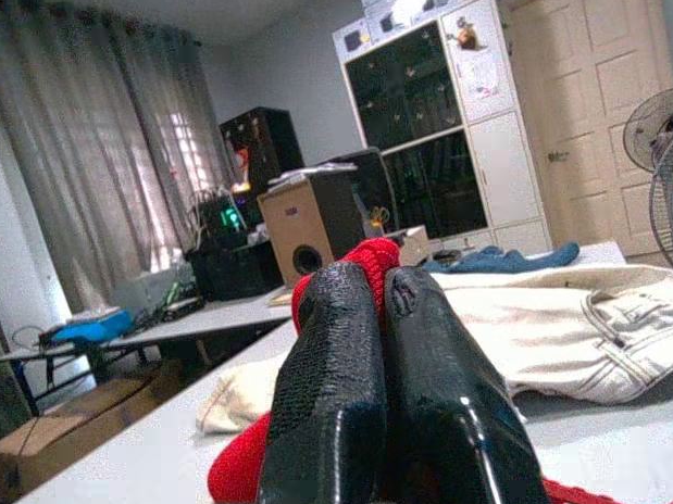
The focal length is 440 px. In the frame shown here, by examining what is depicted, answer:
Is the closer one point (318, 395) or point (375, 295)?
point (318, 395)

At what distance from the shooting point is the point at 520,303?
1.587ft

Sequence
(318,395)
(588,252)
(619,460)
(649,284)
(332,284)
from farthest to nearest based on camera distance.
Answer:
1. (588,252)
2. (649,284)
3. (619,460)
4. (332,284)
5. (318,395)

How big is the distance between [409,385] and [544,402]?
434 millimetres

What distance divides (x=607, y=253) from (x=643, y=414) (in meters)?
0.531

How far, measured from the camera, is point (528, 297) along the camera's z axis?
0.490 metres

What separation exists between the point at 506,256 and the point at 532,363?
547 mm

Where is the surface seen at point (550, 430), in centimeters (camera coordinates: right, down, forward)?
(18.6, 15.6, 38.0)

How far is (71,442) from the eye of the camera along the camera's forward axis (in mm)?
1108

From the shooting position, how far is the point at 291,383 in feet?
0.208

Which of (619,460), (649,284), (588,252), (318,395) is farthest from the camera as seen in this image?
(588,252)

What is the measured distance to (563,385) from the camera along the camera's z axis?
39.9 cm

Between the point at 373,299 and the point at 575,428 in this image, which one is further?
the point at 575,428

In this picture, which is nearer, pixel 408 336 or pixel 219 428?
pixel 408 336

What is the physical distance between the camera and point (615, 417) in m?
0.376

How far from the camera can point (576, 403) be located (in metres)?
0.412

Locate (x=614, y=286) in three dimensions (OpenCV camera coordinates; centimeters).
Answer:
(33.4, 4.1, 52.5)

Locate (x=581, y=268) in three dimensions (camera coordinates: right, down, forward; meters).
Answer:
(0.307, 0.021, 0.550)

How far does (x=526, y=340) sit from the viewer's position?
1.474ft

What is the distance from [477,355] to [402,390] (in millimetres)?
13

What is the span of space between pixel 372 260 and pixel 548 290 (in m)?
0.459

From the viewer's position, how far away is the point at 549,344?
1.422ft

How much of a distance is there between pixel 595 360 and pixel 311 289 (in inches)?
15.99
